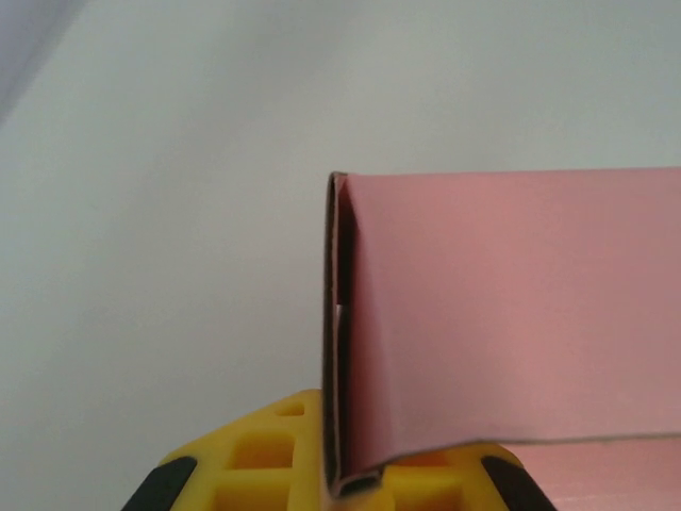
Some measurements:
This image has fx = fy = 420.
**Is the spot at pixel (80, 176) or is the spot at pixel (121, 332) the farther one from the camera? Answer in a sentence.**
Between the spot at pixel (80, 176) and the spot at pixel (121, 332), the object deeper in the scene is the spot at pixel (80, 176).

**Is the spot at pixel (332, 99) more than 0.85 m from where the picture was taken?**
no

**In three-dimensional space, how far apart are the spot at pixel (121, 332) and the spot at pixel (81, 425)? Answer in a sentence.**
The spot at pixel (121, 332) and the spot at pixel (81, 425) sit about 0.073 m from each other.

